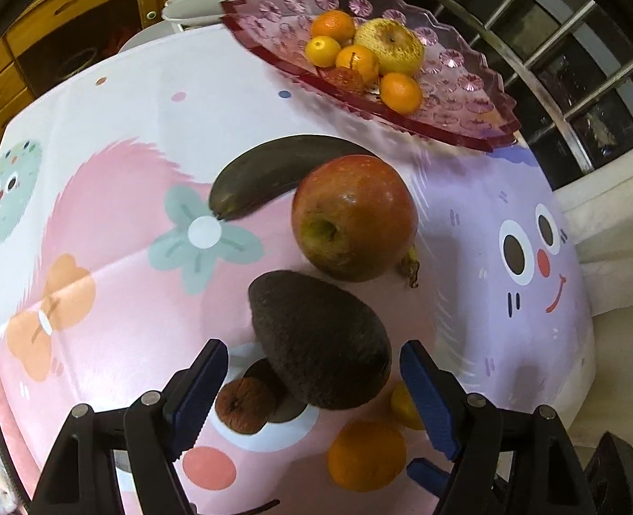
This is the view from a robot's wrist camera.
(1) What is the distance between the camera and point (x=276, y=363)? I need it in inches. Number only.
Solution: 4.5
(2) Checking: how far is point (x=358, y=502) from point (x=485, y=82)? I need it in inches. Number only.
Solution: 15.7
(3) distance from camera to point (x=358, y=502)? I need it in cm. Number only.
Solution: 13.2
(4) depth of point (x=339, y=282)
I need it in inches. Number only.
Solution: 6.6
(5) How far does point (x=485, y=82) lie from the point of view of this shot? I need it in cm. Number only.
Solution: 20.5
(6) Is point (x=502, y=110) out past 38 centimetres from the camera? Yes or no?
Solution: No.
